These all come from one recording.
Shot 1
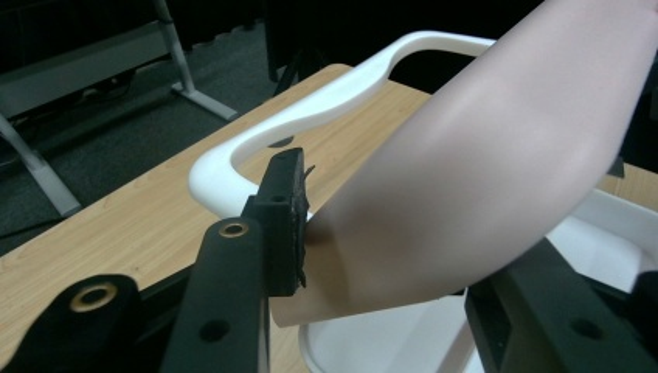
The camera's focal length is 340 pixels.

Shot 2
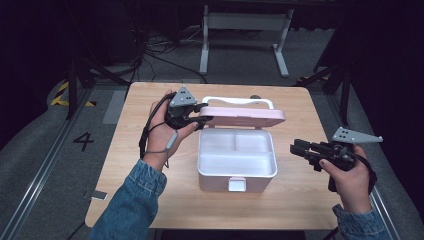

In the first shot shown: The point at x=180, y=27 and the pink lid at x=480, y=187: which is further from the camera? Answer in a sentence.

The point at x=180, y=27 is the farther one.

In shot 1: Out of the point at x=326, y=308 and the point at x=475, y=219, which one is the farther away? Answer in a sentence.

That would be the point at x=326, y=308.

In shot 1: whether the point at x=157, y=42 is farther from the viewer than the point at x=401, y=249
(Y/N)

Y

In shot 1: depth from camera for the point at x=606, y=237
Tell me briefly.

Depth: 23.8 cm.

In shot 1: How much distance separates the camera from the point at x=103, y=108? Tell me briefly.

174.3 cm, roughly.

